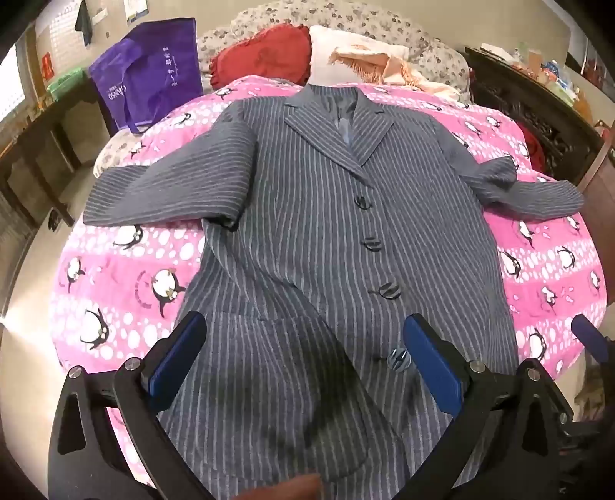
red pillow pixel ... <265, 54>
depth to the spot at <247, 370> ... 187 millimeters
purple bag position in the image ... <150, 77>
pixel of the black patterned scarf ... not visible
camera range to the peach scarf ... 587 millimeters
